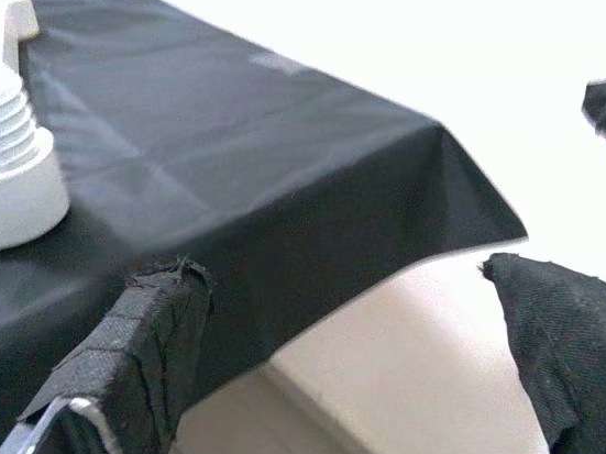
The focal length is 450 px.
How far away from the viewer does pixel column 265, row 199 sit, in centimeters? 25.4 cm
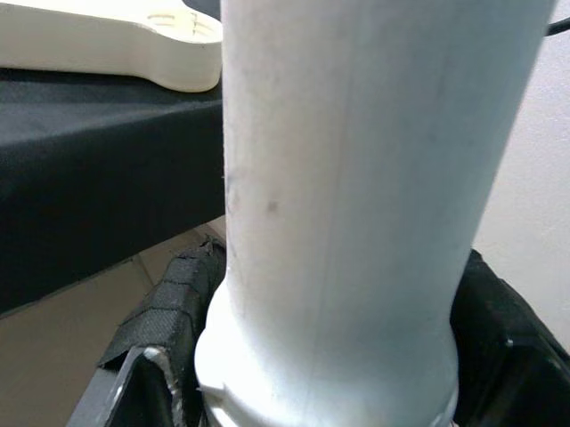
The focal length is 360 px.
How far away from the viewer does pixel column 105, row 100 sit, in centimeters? 19.0 cm
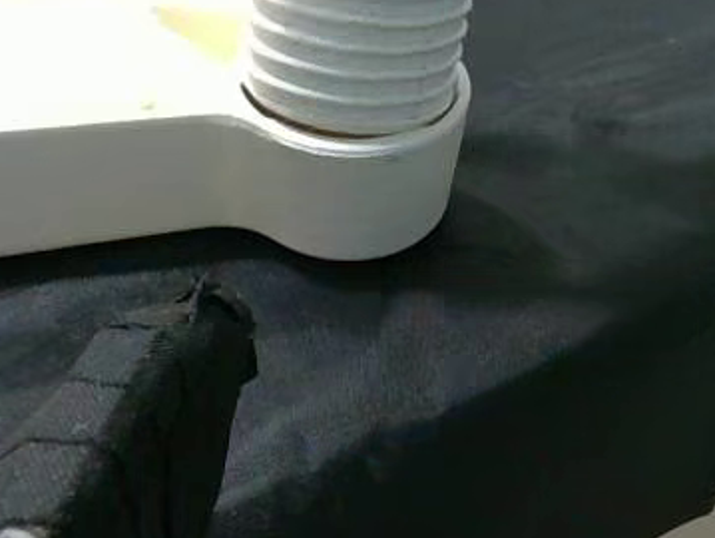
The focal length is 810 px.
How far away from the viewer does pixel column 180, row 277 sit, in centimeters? 18.7 cm
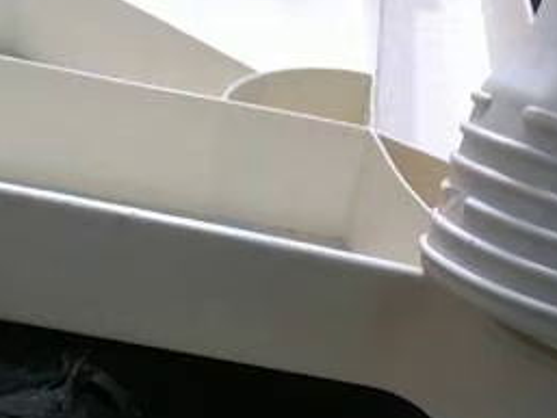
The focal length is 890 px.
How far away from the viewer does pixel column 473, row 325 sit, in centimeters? 14.4 cm
